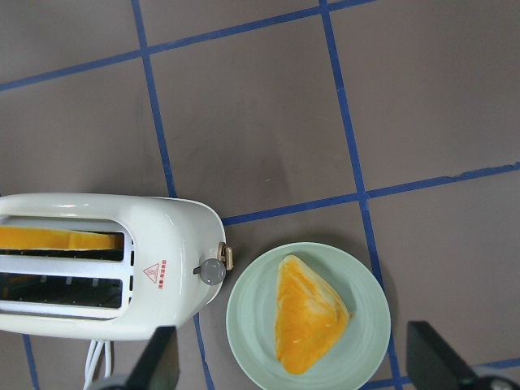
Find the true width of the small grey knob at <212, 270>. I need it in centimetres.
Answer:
2.4cm
